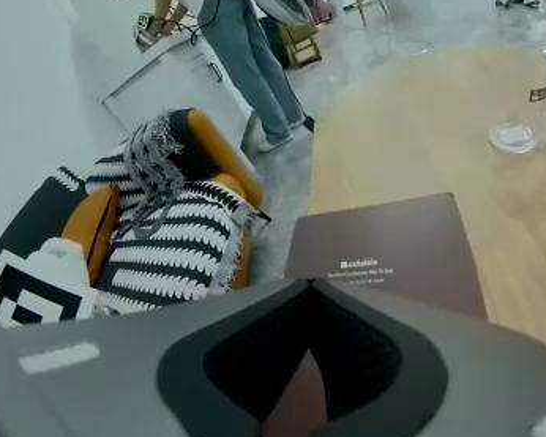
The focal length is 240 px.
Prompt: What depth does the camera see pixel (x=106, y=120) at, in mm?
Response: 1005 millimetres.

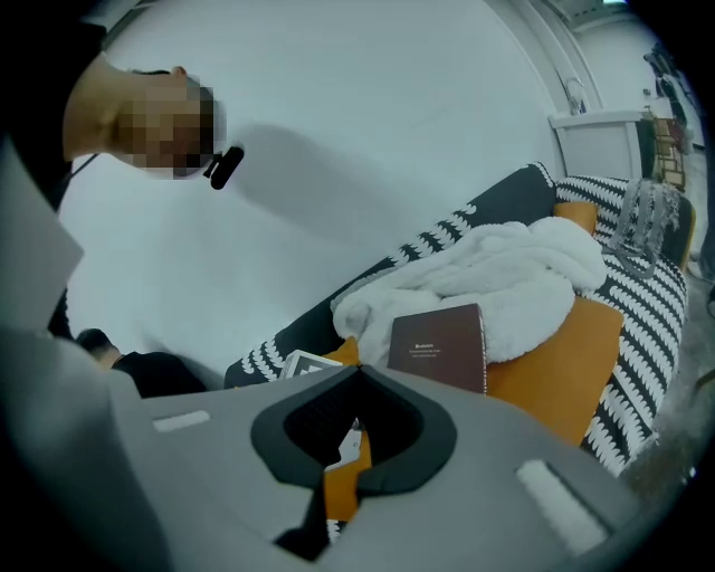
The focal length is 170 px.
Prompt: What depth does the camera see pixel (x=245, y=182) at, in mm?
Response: 334 millimetres.

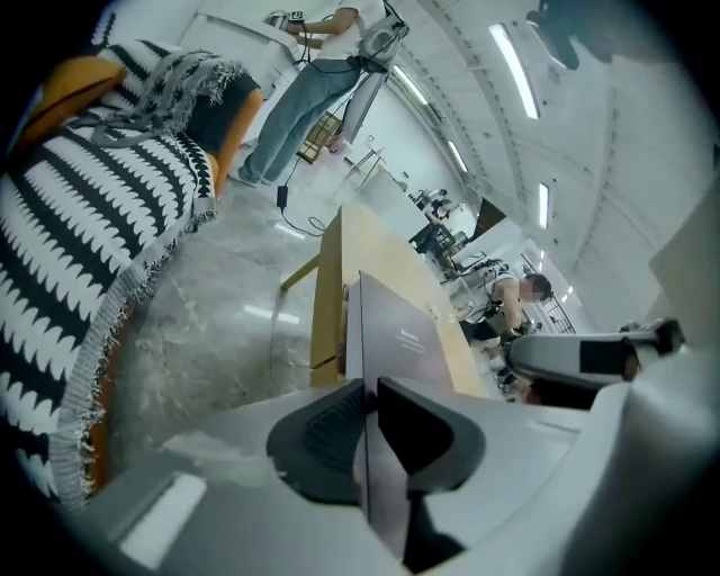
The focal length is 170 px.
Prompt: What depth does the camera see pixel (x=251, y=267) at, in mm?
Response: 575 millimetres.

